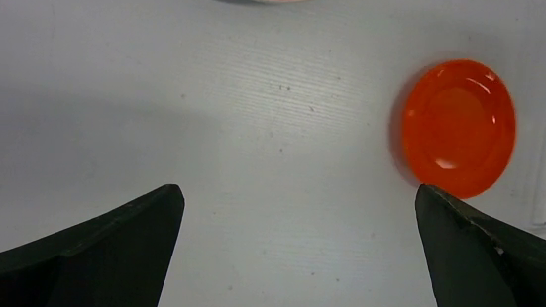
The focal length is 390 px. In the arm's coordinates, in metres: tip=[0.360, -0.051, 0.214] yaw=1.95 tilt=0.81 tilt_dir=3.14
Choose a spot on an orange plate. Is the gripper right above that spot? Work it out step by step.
Orange plate: at (458, 118)
Going straight down, the gripper lands at: (218, 137)
Offset right in the picture ~ 0.261 m
Offset up in the picture ~ 0.009 m
Picture right, in the arm's axes = (cos(yaw), sin(yaw)) = (cos(1.95), sin(1.95)) = (-0.370, 0.929)
Picture up, in the arm's axes = (-sin(yaw), cos(yaw)) = (-0.929, -0.370)
Move = offset right * picture right + offset up * picture up = 0.261 * (-0.370, 0.929) + 0.009 * (-0.929, -0.370) = (-0.105, 0.239) m
Goal = tip + move = (0.360, -0.051) + (-0.105, 0.239) = (0.255, 0.188) m
Length of the move = sqrt((-0.105)**2 + 0.239**2) = 0.261 m
Lined up (within 0.02 m)? 0.261 >= 0.02, so no
